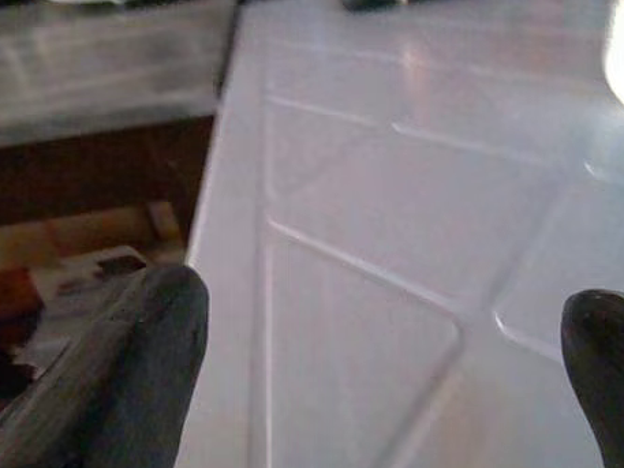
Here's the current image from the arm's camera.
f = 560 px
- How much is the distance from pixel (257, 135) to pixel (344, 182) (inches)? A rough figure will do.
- 3 in
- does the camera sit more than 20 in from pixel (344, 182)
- nope
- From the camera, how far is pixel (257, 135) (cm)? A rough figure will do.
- 32 cm
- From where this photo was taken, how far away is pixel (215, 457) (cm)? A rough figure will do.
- 13 cm
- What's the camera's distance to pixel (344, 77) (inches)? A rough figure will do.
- 15 in
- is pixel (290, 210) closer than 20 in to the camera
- yep
